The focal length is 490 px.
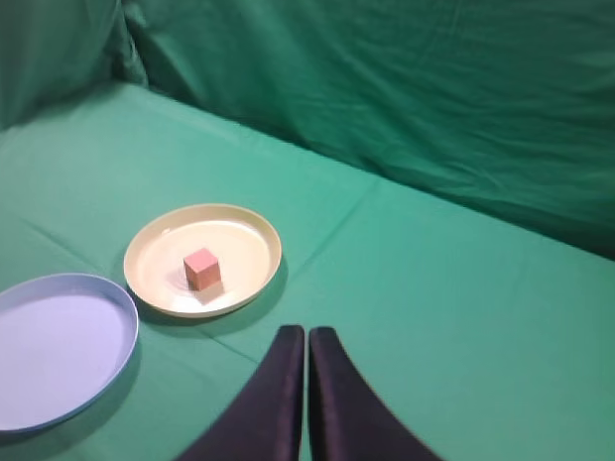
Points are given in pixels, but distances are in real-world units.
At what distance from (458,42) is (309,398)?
0.586 m

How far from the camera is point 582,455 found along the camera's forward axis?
0.431 meters

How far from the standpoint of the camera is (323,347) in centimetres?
10.2

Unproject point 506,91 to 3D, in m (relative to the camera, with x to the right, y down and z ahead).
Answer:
(0.243, -0.170, 0.593)

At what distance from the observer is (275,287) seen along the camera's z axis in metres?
0.574

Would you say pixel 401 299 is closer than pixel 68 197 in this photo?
Yes

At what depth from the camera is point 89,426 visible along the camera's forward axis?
45.5cm

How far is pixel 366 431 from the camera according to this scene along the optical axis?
0.243 ft

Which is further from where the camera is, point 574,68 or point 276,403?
point 574,68

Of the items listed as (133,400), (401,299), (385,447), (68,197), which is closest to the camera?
(385,447)

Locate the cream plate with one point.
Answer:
(246,230)

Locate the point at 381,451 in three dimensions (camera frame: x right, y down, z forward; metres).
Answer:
(0.010, 0.031, 0.069)

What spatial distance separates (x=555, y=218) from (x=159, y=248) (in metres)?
0.512

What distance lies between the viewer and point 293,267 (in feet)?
1.955

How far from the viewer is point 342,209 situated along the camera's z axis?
2.207 ft

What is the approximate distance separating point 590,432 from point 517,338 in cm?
10.6

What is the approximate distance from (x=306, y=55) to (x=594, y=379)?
553mm

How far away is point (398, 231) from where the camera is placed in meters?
0.640
